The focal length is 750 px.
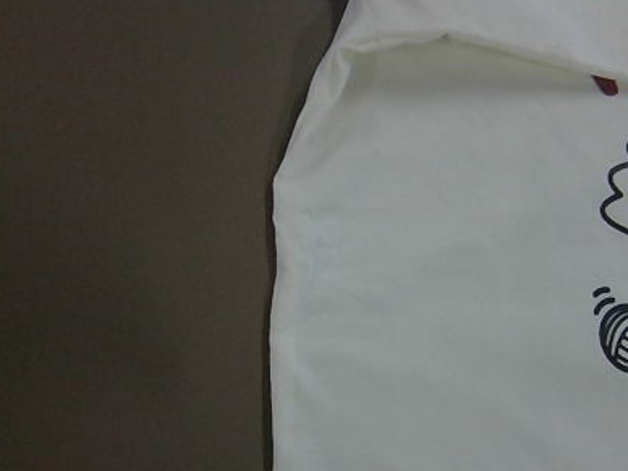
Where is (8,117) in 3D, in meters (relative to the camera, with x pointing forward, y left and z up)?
(0.298, 0.118, 0.045)

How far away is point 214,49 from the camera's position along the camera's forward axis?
0.319m

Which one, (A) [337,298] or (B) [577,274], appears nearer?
(A) [337,298]

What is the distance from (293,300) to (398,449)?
7.2cm

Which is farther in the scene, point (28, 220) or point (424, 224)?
point (424, 224)

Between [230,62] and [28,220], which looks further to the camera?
[230,62]

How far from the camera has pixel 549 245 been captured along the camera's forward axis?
0.325 meters

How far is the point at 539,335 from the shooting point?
31.5cm

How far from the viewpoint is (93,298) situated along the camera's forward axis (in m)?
0.289

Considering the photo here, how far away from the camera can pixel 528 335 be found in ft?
1.029

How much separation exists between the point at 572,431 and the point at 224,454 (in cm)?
14.4

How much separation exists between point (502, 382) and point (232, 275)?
11.9 centimetres

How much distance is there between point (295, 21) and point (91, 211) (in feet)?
0.387

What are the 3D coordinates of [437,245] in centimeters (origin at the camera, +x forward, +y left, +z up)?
(31.4, -5.2, -0.4)

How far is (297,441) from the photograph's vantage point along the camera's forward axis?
0.289 m

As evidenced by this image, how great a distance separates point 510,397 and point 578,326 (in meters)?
0.045

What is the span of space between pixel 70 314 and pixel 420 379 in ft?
0.453

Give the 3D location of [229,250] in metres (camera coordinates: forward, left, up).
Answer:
(0.303, 0.034, -0.006)

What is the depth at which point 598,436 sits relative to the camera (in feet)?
1.018

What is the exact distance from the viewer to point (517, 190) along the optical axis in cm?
32.7

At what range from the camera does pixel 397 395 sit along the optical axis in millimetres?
298
